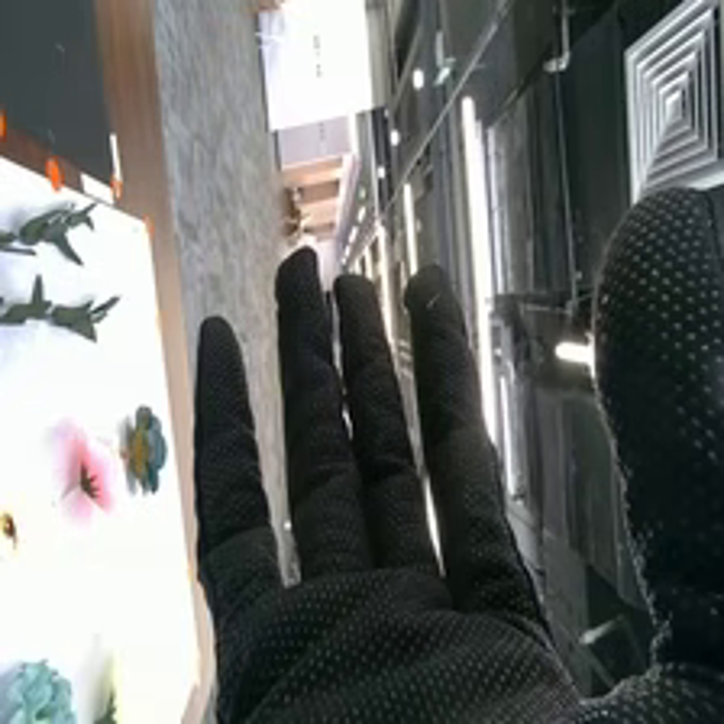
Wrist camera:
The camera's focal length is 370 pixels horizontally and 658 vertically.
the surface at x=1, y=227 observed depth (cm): 25.8
